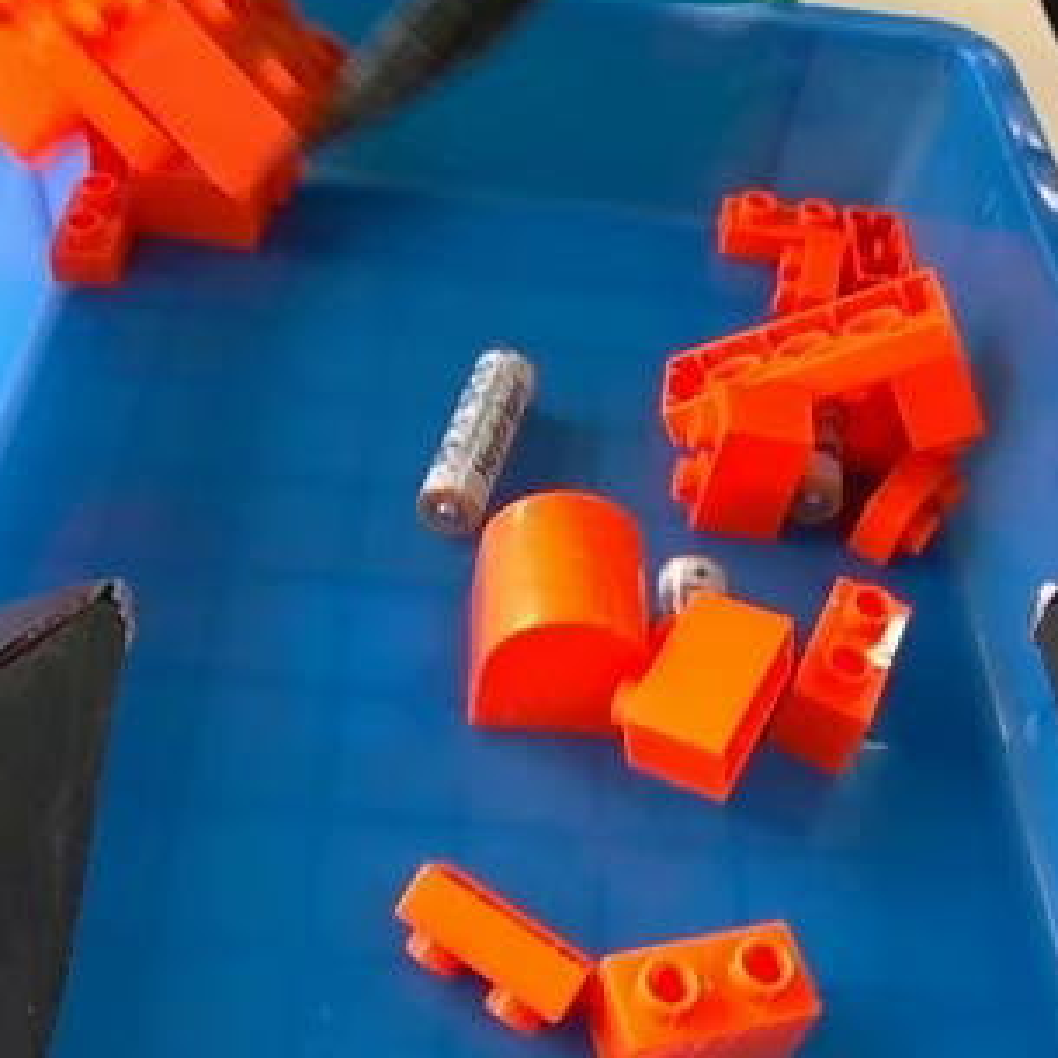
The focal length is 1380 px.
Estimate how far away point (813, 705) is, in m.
0.24
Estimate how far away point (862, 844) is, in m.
0.24
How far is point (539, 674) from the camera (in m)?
0.23
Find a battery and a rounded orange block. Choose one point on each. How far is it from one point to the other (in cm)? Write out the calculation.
Battery: at (497, 393), depth ~ 28.4 cm
Rounded orange block: at (560, 594), depth ~ 22.7 cm
Offset in the image plane ~ 4.1 cm
Depth offset = 28.4 - 22.7 = 5.7 cm
Distance = sqrt(offset in the image plane**2 + depth offset**2) = sqrt(4.1**2 + 5.7**2) = 7.0 cm
